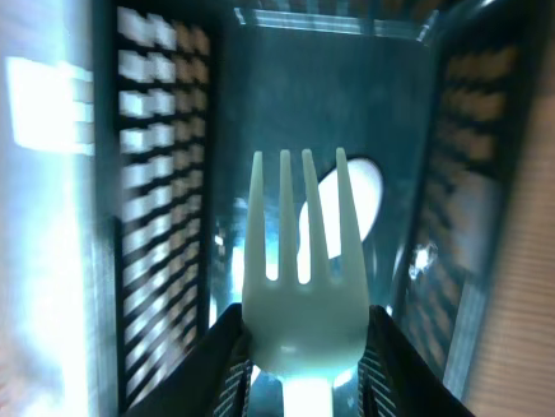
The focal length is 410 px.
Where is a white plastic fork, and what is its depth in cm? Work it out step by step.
Position in the image: (304, 319)
Opposite edges: (245, 282), (365, 282)
Size in pixels = 365 - 245 = 120 px
Physical size ~ 2.6 cm
Depth = focal length * physical size / size in pixels = 410 * 2.6 / 120 = 8.9 cm
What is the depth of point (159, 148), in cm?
15.9
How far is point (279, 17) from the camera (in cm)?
19.2
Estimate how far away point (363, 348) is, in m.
0.09
